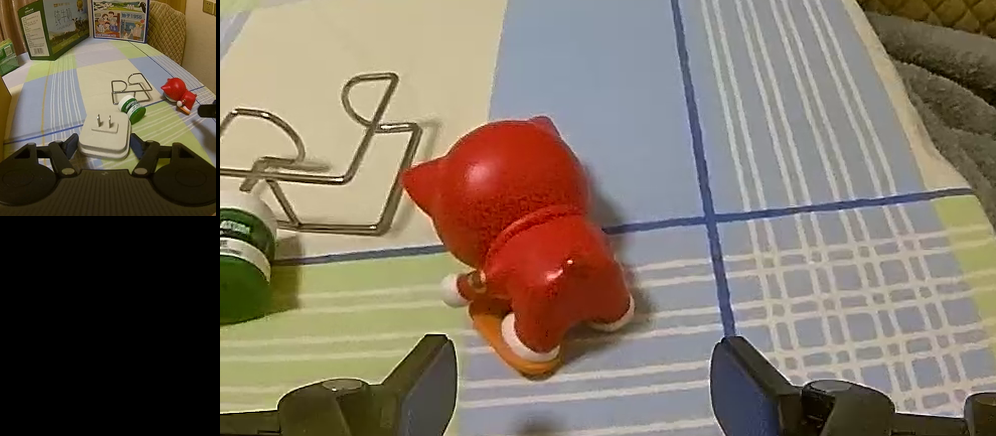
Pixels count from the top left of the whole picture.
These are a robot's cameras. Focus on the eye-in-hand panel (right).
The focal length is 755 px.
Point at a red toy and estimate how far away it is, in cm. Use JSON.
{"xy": [535, 250], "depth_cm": 19.5}
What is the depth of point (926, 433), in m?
0.08
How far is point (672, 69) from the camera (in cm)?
29.2
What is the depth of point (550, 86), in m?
0.29
